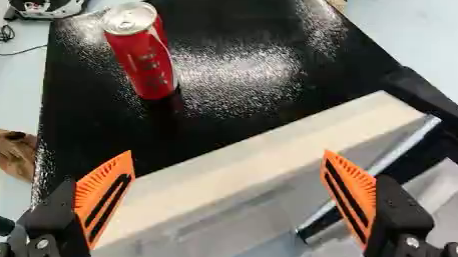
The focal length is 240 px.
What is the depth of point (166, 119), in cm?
29.2
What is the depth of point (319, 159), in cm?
24.8
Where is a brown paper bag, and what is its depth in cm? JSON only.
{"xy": [11, 146], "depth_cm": 86.7}
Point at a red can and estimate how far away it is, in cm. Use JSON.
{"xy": [133, 31], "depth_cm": 22.7}
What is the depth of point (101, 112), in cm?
30.4
